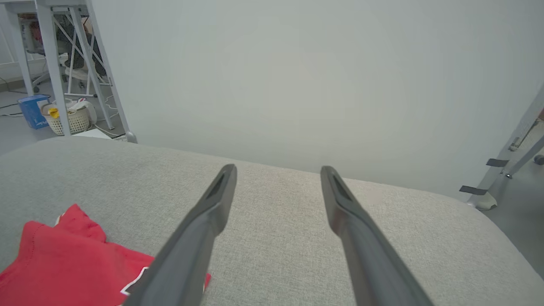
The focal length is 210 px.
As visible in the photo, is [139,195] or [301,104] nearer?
[139,195]

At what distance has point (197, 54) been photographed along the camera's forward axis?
0.559 metres

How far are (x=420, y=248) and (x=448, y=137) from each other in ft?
1.107

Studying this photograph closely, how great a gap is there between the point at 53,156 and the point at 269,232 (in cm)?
47.7

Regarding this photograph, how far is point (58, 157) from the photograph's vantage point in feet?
1.352

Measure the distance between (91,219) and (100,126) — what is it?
4.239 ft

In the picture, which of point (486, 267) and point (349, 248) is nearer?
point (349, 248)

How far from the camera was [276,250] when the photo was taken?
0.267 metres

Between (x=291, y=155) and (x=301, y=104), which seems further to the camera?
(x=291, y=155)

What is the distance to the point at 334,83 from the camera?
50.1cm

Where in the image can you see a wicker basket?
(72, 119)

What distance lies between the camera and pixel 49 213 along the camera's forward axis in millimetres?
286

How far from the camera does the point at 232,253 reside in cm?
25.9

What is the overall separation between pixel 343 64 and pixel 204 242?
0.501 meters

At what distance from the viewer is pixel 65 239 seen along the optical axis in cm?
23.4

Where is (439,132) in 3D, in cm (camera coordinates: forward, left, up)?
(49.2, -39.4, 4.7)

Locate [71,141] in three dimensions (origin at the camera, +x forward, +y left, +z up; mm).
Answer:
(482, 475, 27)

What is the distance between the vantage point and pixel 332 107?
52.9 centimetres
